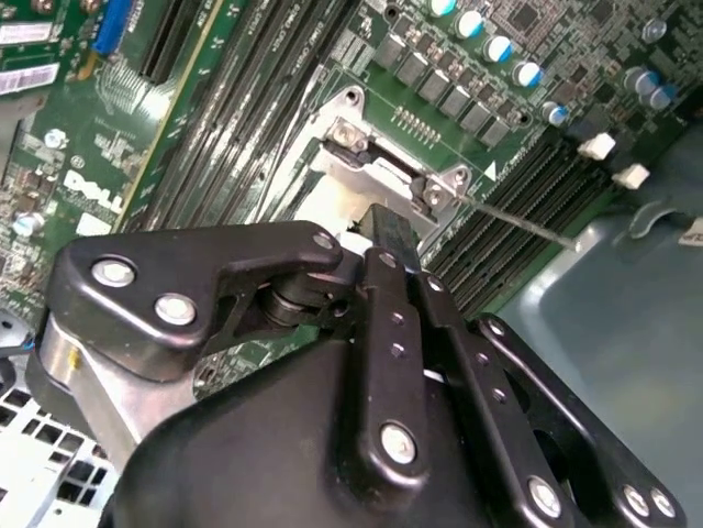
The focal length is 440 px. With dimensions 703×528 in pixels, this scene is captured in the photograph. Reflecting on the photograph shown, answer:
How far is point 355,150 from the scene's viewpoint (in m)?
0.178

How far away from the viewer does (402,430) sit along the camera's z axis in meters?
0.064

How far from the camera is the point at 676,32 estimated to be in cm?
15.7

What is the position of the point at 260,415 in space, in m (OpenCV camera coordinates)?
(-0.013, 0.022, 0.063)

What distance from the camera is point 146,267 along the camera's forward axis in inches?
2.90

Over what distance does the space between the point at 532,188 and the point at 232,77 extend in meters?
0.129

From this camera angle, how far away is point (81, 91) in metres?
0.170

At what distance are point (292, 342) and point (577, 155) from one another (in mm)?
161

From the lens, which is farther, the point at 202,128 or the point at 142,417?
the point at 202,128

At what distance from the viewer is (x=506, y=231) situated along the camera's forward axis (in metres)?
0.196

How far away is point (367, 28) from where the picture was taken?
157 millimetres

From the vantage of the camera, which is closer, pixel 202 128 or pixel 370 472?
pixel 370 472

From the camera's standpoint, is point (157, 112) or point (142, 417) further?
point (157, 112)

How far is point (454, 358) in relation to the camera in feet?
0.308

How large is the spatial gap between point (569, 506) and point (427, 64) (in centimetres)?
14.6

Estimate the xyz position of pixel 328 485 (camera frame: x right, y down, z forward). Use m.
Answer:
(-0.003, 0.030, 0.058)

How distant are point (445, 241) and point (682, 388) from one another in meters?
0.102

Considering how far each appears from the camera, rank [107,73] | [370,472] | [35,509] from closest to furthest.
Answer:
[370,472], [107,73], [35,509]

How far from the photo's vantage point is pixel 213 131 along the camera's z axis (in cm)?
17.4

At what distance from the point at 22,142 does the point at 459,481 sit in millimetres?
208

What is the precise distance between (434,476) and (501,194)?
143mm

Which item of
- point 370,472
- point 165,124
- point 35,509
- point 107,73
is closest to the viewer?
point 370,472

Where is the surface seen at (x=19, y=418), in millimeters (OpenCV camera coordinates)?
(-192, 91, 250)
